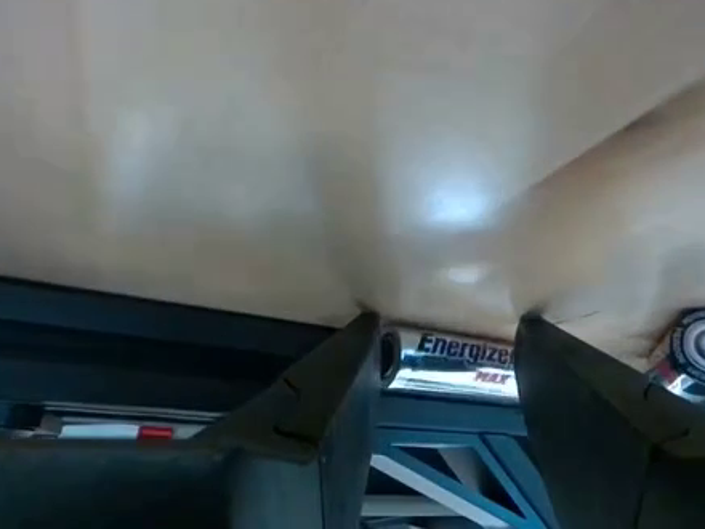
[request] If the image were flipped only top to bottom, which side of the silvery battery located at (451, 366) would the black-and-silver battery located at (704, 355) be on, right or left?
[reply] right
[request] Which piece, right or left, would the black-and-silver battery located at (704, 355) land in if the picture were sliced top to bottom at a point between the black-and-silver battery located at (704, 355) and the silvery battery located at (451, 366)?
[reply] right
